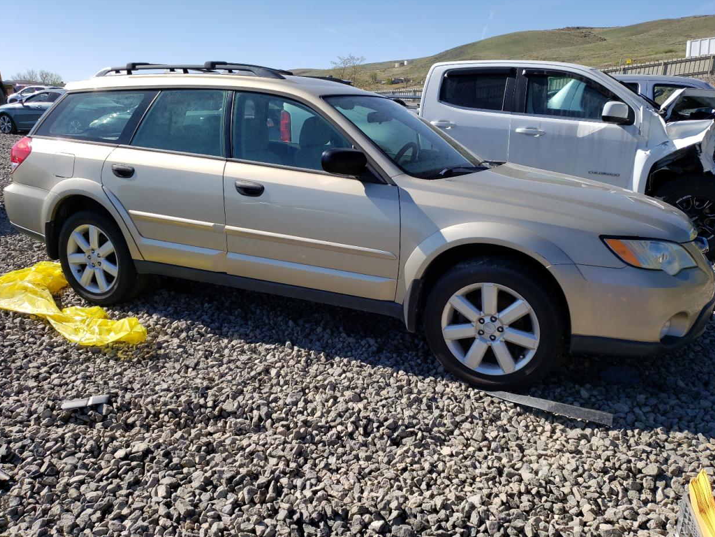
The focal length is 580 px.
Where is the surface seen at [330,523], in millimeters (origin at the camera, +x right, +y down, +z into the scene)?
(-111, 1058, 2406)

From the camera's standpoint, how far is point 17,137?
19.9 m

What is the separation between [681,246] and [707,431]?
1.00m

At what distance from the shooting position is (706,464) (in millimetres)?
2760

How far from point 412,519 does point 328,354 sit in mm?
1610

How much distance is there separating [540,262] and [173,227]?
2.53 metres

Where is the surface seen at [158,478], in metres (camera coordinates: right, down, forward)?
(-0.91, 0.96, 2.66)

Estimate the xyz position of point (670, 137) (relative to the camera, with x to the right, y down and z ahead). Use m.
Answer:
(3.23, -1.35, 5.92)

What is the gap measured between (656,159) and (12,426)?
591cm

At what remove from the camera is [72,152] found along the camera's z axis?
4514mm

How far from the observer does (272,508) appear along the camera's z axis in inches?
98.0

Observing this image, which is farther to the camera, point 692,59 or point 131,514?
point 692,59

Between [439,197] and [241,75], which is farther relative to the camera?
[241,75]

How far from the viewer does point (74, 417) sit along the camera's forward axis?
125 inches

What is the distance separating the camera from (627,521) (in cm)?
242

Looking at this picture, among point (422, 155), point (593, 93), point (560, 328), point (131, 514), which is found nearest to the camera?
point (131, 514)

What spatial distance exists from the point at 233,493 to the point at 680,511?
5.82ft

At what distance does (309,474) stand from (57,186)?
126 inches

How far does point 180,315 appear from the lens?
4.47 m

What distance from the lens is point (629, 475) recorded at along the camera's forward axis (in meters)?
2.70

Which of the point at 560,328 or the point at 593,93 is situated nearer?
the point at 560,328

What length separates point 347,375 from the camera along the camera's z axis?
3597mm

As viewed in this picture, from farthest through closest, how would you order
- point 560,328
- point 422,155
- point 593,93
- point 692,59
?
point 692,59, point 593,93, point 422,155, point 560,328
